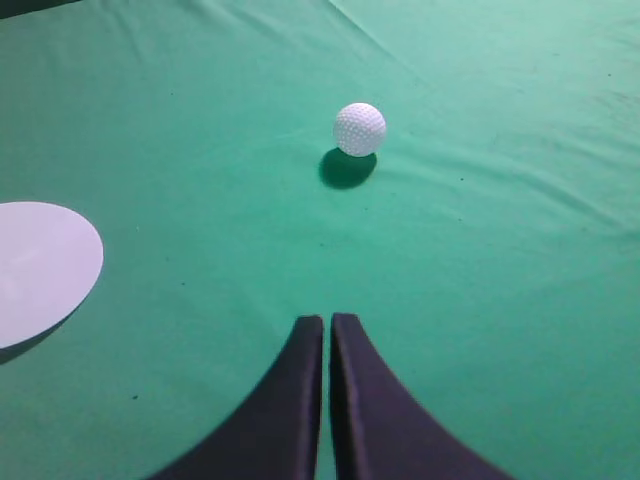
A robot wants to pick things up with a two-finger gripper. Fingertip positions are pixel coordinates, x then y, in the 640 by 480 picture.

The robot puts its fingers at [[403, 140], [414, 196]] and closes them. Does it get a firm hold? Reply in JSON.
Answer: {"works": false, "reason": "misses"}

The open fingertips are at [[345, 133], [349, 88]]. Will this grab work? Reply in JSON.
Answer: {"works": false, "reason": "finger_hits_object"}

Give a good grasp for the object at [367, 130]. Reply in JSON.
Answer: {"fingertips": [[311, 138], [403, 135]]}

